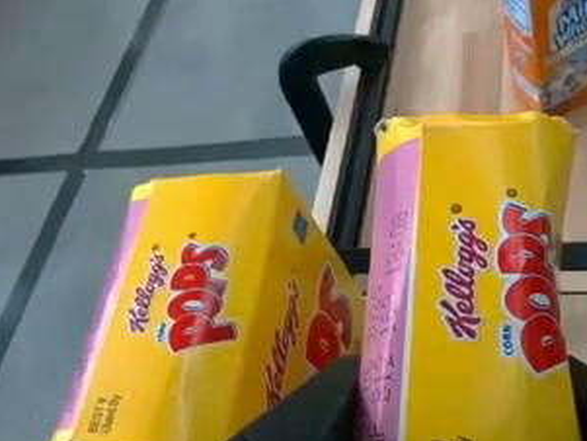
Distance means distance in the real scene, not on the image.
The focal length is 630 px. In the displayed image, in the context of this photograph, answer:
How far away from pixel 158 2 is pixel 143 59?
32.7 cm

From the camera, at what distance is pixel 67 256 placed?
6.401 feet

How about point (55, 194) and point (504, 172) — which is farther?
point (55, 194)

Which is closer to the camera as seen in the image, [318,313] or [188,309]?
[188,309]

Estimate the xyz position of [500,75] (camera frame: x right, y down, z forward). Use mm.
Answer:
(171, -121, 513)

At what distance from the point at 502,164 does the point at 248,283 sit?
6.2 centimetres

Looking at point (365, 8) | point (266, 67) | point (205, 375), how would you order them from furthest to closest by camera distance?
1. point (266, 67)
2. point (365, 8)
3. point (205, 375)

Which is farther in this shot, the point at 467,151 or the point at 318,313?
the point at 318,313

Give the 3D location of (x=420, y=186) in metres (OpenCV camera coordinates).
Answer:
(0.019, -0.005, 0.096)

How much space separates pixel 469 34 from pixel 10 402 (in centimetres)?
157.2

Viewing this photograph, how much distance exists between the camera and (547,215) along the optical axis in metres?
0.091

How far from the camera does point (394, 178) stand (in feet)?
0.329

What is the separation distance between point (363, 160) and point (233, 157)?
1460mm

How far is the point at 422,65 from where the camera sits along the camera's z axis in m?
0.553

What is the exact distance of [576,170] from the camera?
431 millimetres

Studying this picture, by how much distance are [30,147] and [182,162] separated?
0.664m

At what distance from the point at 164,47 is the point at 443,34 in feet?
6.544

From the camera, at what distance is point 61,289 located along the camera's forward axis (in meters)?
1.881

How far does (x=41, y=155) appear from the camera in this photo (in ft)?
7.573

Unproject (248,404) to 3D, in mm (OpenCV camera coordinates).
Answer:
(-9, 37, 127)

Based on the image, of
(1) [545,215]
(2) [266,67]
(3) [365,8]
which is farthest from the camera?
(2) [266,67]

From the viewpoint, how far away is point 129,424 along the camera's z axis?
4.72 inches

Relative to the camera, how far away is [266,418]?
0.261 ft
